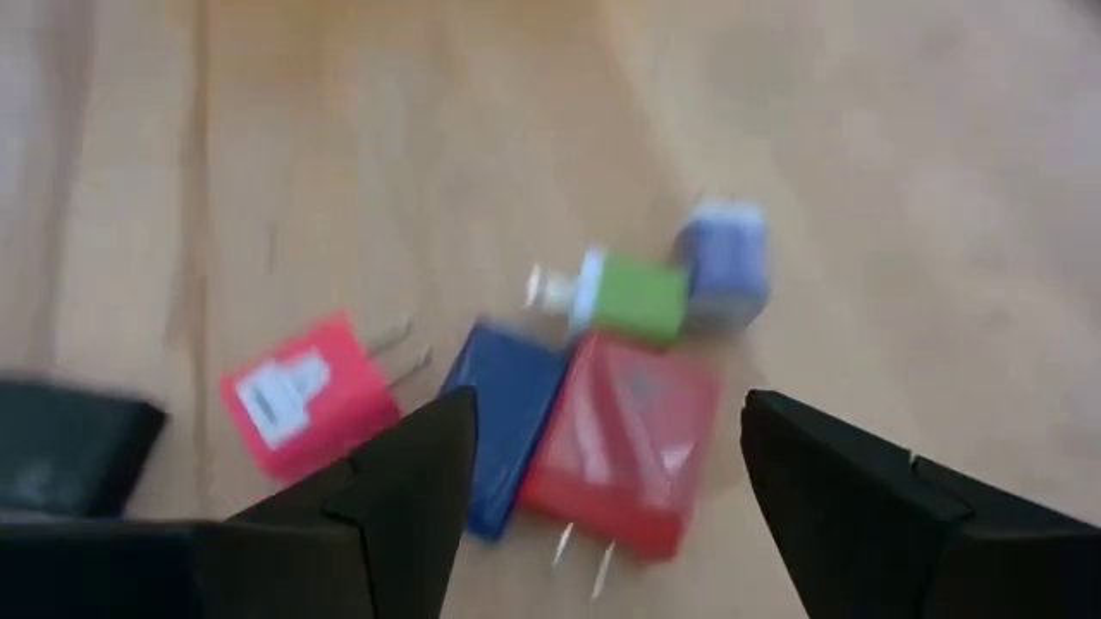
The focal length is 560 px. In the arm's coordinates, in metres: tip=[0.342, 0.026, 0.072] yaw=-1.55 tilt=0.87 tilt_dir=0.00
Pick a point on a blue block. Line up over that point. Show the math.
Blue block: at (508, 422)
Where the gripper would land: (588, 465)
Error right in the image ≈ -0.023 m
Error up in the image ≈ 0.014 m
Image right, in the arm's axes = (cos(yaw), sin(yaw)) = (cos(-1.55), sin(-1.55)) = (0.021, -1.000)
Image up, in the arm's axes = (-sin(yaw), cos(yaw)) = (1.000, 0.021)
Move = error right · image right + error up · image up = -0.023 · (0.021, -1.000) + 0.014 · (1.000, 0.021) = (0.014, 0.023) m
Goal = tip + move = (0.342, 0.026) + (0.014, 0.023) = (0.356, 0.049) m
Distance to move = √(0.014² + 0.023²) = 0.027 m
Lined up to begin with (within 0.02 m)? 0.027 ≥ 0.02, so no
